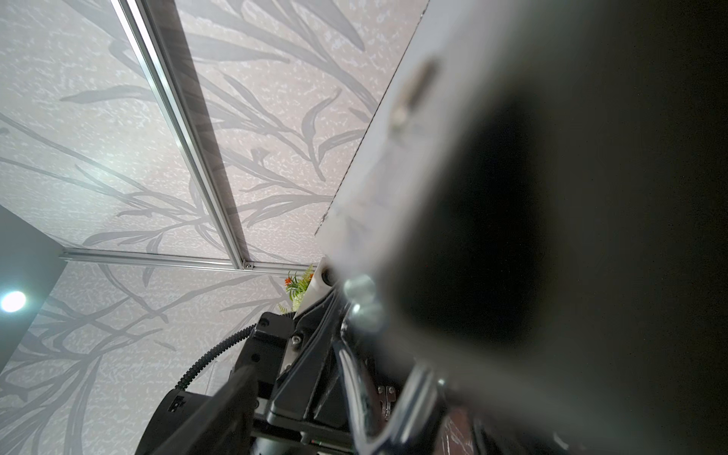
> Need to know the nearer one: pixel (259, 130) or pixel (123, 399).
Pixel (259, 130).
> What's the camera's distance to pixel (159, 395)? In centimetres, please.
72.0cm.
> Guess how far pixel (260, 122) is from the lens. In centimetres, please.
48.0cm.
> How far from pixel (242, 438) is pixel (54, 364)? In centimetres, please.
105.3cm.
